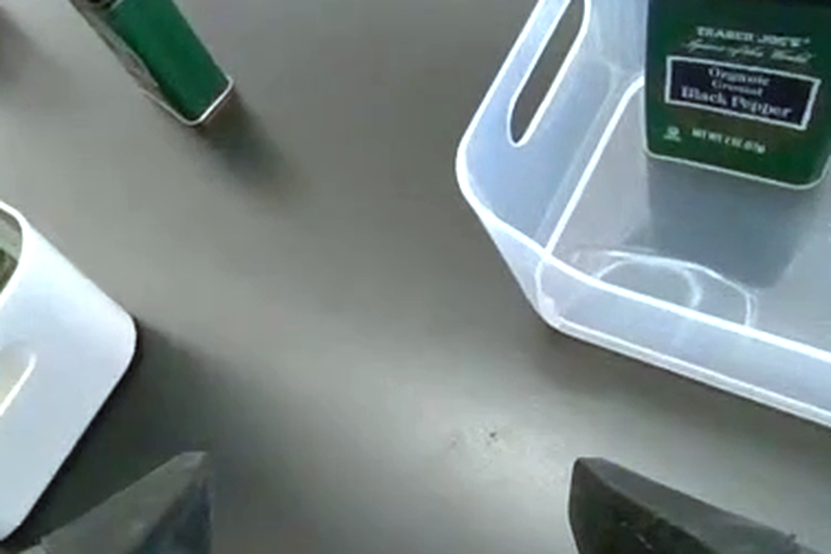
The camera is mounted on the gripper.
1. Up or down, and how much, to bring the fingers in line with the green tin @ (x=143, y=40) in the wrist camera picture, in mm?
78 up
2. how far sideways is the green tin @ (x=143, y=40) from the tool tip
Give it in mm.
93 to the left
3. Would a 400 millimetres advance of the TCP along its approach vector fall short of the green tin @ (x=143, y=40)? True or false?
False
